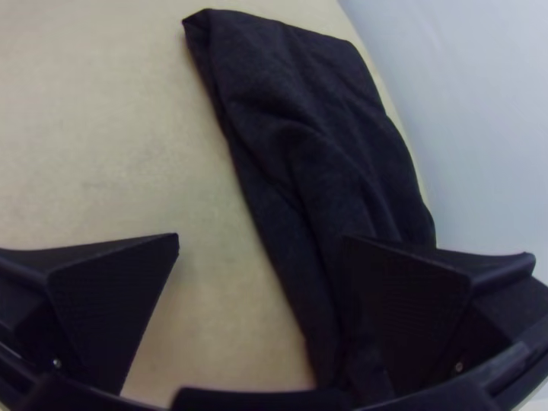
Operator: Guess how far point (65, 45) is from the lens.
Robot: The depth is 0.094 meters.
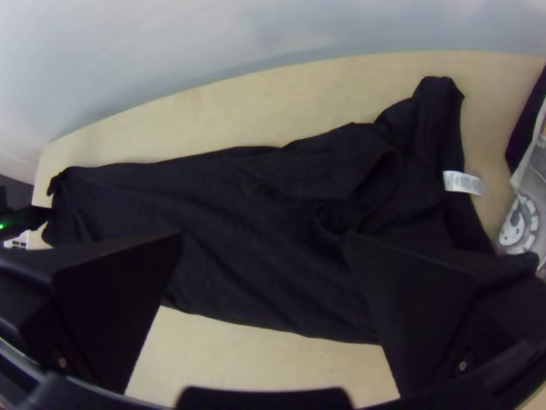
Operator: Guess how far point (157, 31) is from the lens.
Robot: The depth is 0.249 meters.
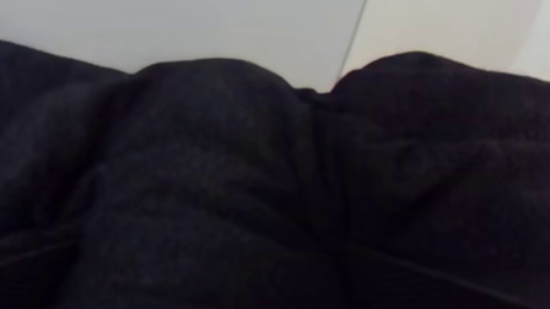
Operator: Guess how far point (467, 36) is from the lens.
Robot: The depth is 0.826 meters.
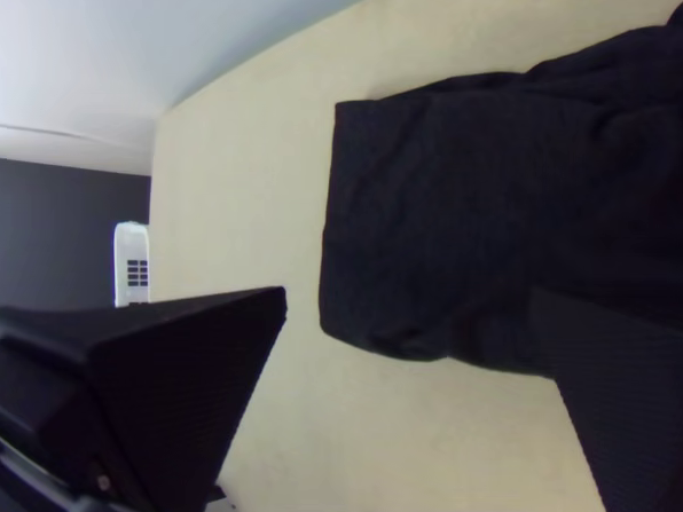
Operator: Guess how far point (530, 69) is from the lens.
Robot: The depth is 0.195 meters.
